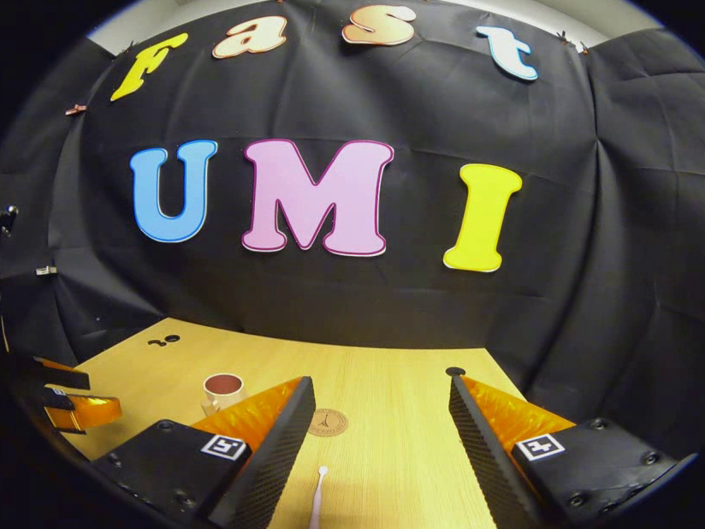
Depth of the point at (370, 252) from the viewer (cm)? 58.4
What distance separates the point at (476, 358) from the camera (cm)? 61.5
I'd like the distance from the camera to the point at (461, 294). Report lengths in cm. 61.8
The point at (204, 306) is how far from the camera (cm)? 64.0
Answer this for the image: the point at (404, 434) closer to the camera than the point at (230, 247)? Yes.
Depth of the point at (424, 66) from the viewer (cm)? 44.4
